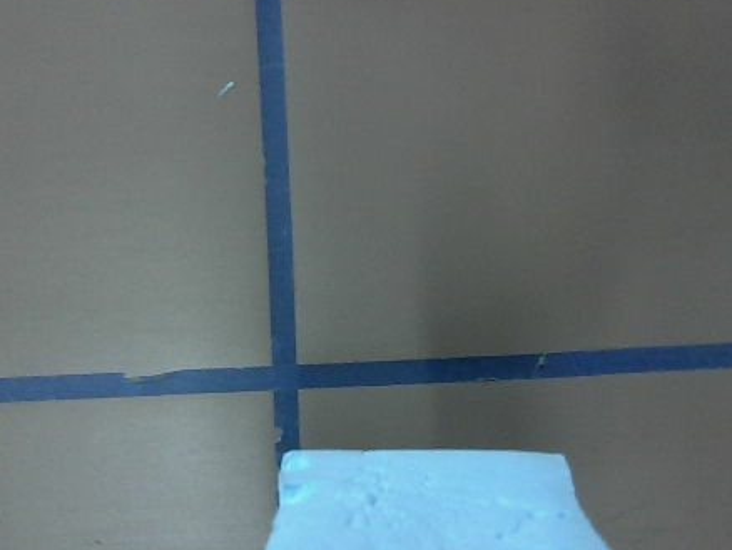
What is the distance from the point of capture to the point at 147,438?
1.008 ft

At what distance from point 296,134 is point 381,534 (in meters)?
0.20

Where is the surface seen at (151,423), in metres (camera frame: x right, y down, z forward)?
(-0.086, 0.059, 0.307)

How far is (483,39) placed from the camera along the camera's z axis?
0.30 metres

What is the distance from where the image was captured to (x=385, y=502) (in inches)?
5.82

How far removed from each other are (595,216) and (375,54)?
105 mm

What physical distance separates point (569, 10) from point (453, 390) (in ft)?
0.50

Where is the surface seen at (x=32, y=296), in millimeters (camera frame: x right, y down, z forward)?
(-132, 9, 306)

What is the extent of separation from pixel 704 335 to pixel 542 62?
122 millimetres

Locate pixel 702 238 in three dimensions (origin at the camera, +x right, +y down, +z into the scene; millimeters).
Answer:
(129, -14, 298)

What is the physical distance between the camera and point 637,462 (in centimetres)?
30.3

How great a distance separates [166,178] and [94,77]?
0.155 feet

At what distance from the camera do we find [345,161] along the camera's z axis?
0.30m

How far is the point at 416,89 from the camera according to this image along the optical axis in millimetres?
299

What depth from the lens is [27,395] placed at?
1.010 feet

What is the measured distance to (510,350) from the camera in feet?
0.99

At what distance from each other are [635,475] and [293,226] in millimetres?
166

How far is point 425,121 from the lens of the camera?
11.78 inches
